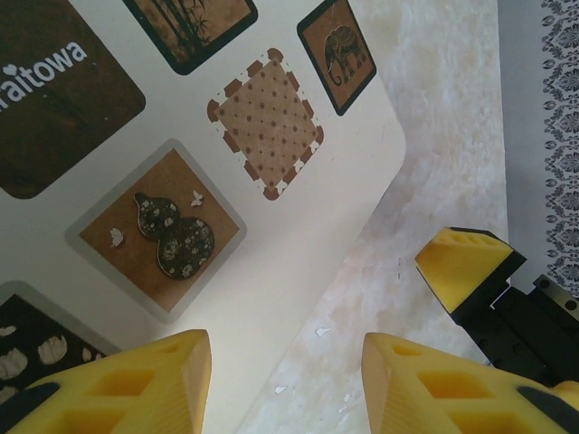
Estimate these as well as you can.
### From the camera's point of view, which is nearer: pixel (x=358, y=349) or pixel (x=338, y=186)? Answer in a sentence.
Weighing pixel (x=358, y=349) against pixel (x=338, y=186) for camera distance, the nearer is pixel (x=338, y=186).

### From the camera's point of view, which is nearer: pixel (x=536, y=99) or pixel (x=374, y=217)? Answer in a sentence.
Weighing pixel (x=536, y=99) against pixel (x=374, y=217) for camera distance, the nearer is pixel (x=374, y=217).

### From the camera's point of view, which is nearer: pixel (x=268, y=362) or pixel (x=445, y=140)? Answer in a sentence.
Weighing pixel (x=268, y=362) against pixel (x=445, y=140) for camera distance, the nearer is pixel (x=268, y=362).

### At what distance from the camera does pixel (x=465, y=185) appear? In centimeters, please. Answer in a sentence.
Pixel (x=465, y=185) sits 44.2 cm from the camera.

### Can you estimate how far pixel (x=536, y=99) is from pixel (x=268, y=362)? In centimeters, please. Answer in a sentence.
In the real scene, pixel (x=268, y=362) and pixel (x=536, y=99) are separated by 62.2 cm, point to point.

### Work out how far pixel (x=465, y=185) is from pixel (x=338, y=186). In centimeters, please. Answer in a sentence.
The distance of pixel (x=465, y=185) from pixel (x=338, y=186) is about 36.0 cm.

